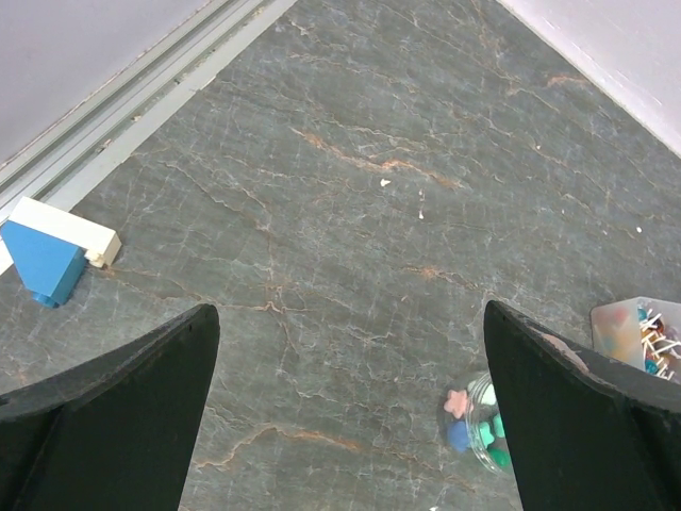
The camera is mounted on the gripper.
How far does the surface at (304, 122) lie from the point of view of this shot?
(A) 1341 millimetres
(B) 766 millimetres
(C) 438 millimetres
-> (C) 438 millimetres
Which is nearest the camera out of the surface at (385, 342) and the surface at (418, 47)?
(A) the surface at (385, 342)
(B) the surface at (418, 47)
-> (A) the surface at (385, 342)
Please compute the straight-line distance between the surface at (383, 427) and the surface at (385, 342).
(A) 70 millimetres
(B) 130 millimetres
-> (A) 70 millimetres
How far from the camera would you say the surface at (574, 66) is?
(A) 917 millimetres
(B) 578 millimetres
-> (B) 578 millimetres
How far is it from the surface at (543, 78) over to the surface at (574, 66)?
(A) 35 millimetres
(B) 62 millimetres
-> (B) 62 millimetres
What is the distance between the surface at (418, 47) and the surface at (304, 122), measured point to point?
(A) 386 millimetres
(B) 175 millimetres
-> (B) 175 millimetres
Looking at this photo, what's the depth of the surface at (543, 78)?
(A) 554 millimetres
(B) 919 millimetres
(C) 334 millimetres
(D) 201 millimetres
-> (A) 554 millimetres
